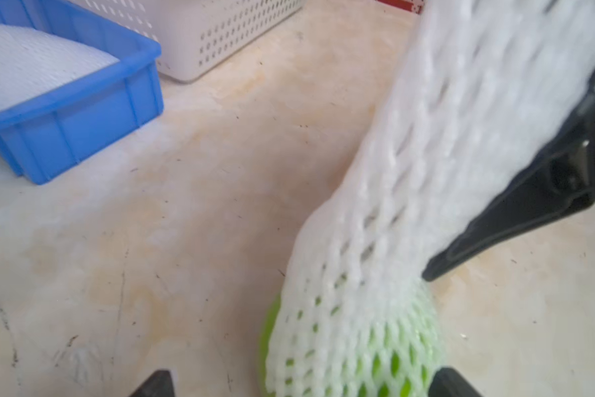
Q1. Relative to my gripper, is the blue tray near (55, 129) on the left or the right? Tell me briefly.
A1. Horizontally, the blue tray near (55, 129) is offset from the gripper to the left.

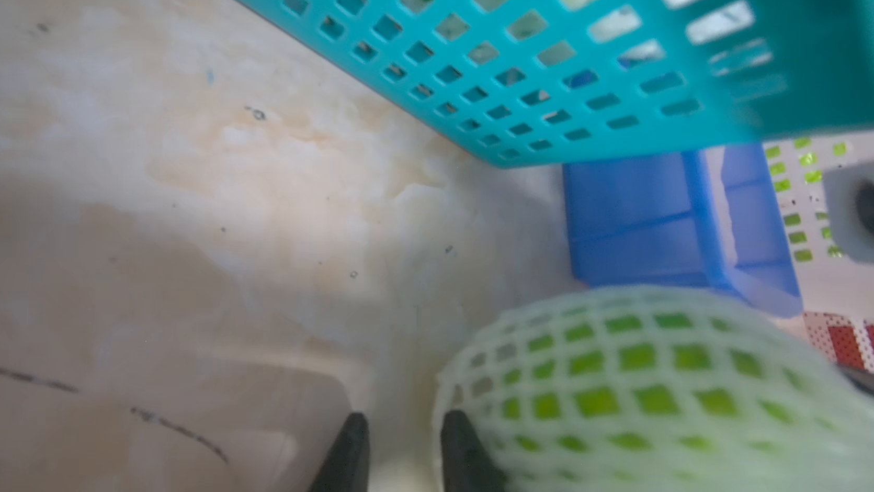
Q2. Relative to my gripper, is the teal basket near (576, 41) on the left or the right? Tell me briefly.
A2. Horizontally, the teal basket near (576, 41) is offset from the gripper to the right.

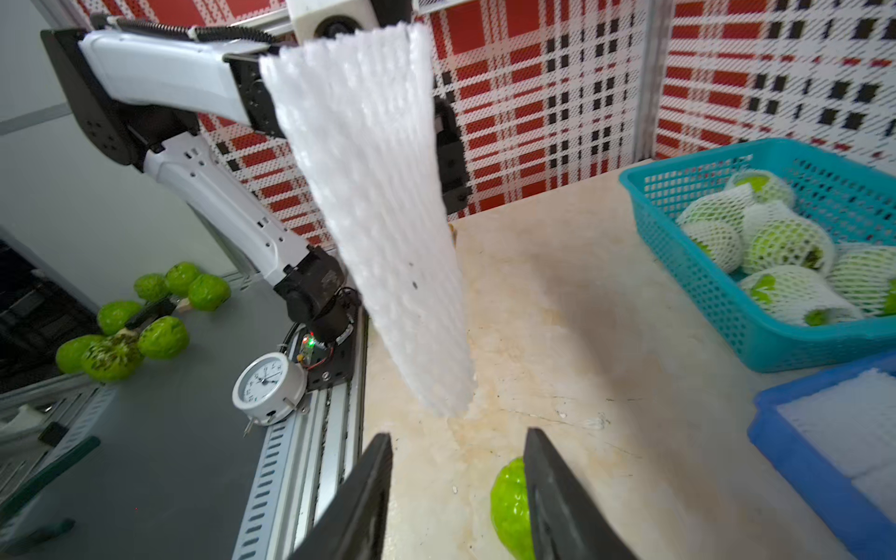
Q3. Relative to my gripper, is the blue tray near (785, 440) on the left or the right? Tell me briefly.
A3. Horizontally, the blue tray near (785, 440) is offset from the gripper to the right.

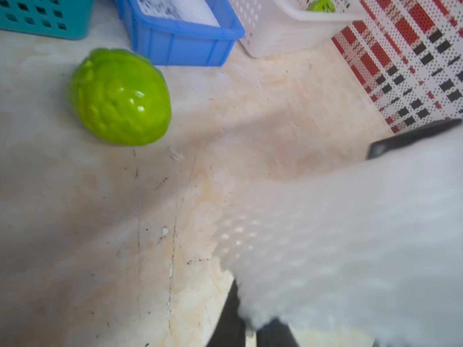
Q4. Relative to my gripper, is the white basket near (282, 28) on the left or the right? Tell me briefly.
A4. Horizontally, the white basket near (282, 28) is offset from the gripper to the right.

